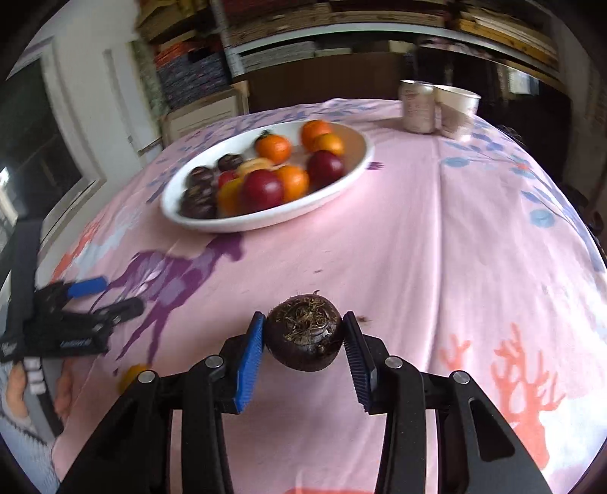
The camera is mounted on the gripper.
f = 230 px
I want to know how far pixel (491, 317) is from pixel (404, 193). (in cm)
Close to 14.4 cm.
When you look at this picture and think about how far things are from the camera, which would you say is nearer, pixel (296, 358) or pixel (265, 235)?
Going with pixel (296, 358).
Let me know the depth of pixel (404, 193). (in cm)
Somewhere near 21.1 cm.
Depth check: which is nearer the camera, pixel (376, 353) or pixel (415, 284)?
I'd say pixel (376, 353).
